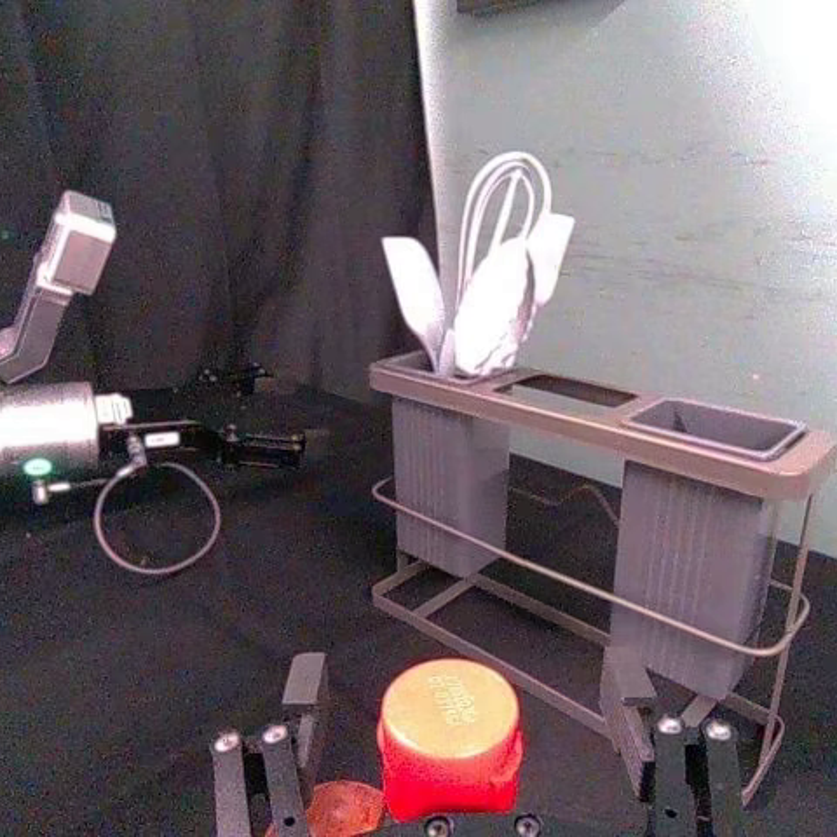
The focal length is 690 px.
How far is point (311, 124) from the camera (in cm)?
95.8
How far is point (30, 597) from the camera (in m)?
0.467
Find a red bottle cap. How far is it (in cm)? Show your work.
Location: (450, 741)
Edge pixels: (379, 744), (518, 731)
Apparent size = √((518 - 379)² + (744 - 731)²) = 140 px
Real size ≈ 3.0 cm
Distance = focal length · real size / apparent size = 690 · 3.0 / 140 = 14.8 cm
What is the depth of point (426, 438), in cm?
39.3
